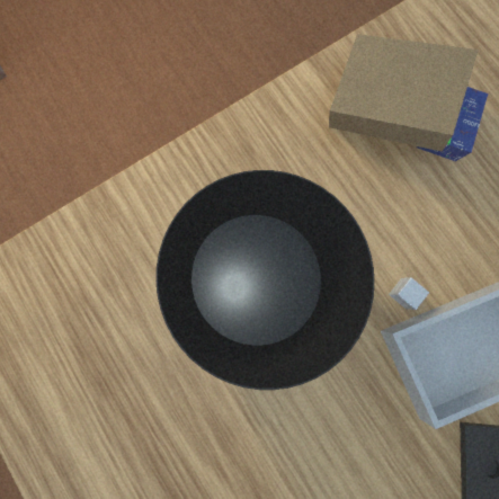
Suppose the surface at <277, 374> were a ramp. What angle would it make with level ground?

77 degrees

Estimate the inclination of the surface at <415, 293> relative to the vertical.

90 degrees

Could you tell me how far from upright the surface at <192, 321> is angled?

17 degrees

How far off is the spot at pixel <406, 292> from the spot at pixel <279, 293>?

15.7 centimetres

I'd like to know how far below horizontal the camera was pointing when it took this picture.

82 degrees

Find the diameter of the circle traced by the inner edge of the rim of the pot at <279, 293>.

22.7 centimetres

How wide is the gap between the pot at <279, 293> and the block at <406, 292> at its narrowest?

7.8 centimetres

